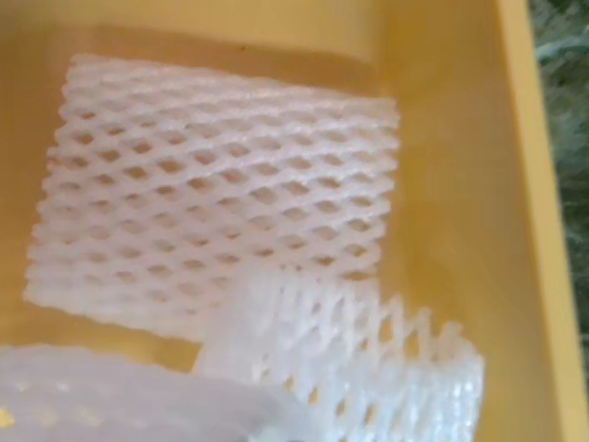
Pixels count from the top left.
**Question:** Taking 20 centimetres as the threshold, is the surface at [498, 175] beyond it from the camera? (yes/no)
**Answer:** no

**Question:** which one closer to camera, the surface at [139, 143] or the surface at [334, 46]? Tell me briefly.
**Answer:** The surface at [139, 143], it seems.

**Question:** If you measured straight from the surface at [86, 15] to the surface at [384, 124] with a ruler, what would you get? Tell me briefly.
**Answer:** I'd say 9.9 centimetres.

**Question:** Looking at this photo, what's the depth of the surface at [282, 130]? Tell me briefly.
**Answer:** Estimated at 16.3 centimetres.

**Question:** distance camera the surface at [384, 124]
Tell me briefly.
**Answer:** Maybe 17.0 centimetres.

